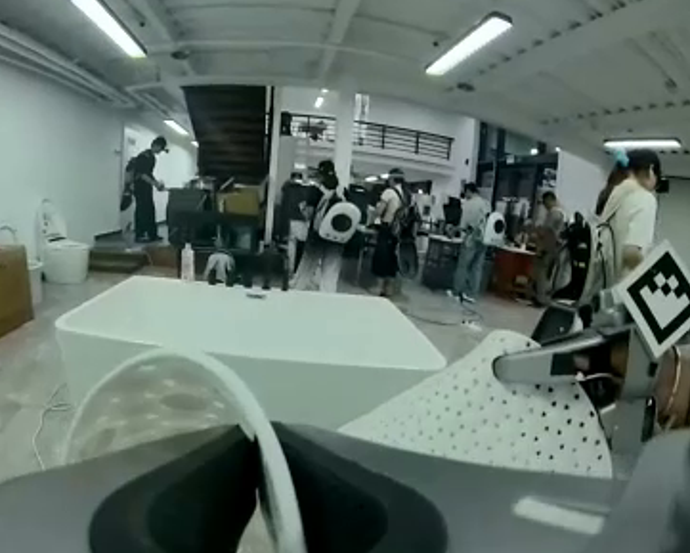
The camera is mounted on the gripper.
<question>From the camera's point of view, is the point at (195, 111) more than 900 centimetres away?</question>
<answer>No</answer>
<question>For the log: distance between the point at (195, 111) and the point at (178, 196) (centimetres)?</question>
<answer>165.1 centimetres</answer>
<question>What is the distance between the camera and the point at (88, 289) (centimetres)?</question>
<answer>234.4 centimetres</answer>
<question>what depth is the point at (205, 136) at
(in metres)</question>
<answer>4.448 metres</answer>
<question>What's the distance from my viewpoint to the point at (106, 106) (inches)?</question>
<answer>124.4 inches</answer>
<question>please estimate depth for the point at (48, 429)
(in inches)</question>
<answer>30.7 inches</answer>
